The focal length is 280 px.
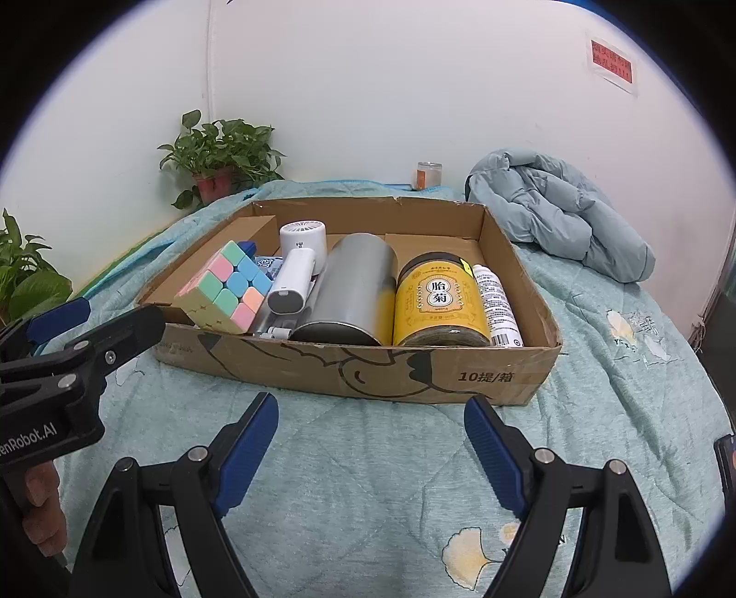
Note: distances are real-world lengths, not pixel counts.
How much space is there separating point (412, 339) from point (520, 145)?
1001mm

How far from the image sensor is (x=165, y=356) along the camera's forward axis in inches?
10.15

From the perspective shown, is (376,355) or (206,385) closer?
(376,355)

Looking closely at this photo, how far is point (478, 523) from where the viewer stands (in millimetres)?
148

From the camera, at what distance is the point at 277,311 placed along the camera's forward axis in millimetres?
229

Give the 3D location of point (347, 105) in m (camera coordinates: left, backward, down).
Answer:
(0.085, -0.786, -0.742)

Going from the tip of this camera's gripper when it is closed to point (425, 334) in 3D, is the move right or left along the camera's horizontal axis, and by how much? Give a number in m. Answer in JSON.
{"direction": "right", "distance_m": 0.037}

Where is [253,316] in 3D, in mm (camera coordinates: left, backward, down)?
(99, -222, 1)

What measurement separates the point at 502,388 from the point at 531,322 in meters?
0.08

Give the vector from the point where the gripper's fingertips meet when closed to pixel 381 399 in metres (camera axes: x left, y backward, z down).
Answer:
(-0.007, -0.108, 0.036)

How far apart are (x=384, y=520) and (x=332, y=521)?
3.7cm

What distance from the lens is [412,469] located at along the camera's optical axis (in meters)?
0.19

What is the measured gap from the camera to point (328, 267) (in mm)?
280

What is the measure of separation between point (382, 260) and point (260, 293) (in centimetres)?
12.6

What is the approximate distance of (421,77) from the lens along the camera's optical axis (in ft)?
2.27

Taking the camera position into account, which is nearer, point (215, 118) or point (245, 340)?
point (245, 340)

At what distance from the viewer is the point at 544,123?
2.310ft

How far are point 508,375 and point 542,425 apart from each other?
7.1cm

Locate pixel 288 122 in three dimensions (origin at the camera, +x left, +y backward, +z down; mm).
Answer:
(311, -836, -720)

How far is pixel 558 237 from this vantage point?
441mm

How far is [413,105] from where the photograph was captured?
0.76m

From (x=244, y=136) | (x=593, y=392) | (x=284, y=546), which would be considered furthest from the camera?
(x=244, y=136)

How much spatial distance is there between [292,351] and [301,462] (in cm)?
9.0

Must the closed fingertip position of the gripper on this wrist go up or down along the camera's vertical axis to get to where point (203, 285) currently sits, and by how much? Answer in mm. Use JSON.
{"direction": "up", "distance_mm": 60}

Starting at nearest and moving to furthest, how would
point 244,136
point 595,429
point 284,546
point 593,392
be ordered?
1. point 284,546
2. point 595,429
3. point 593,392
4. point 244,136

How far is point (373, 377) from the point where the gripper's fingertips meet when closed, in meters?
0.09

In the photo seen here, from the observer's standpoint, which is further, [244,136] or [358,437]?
[244,136]
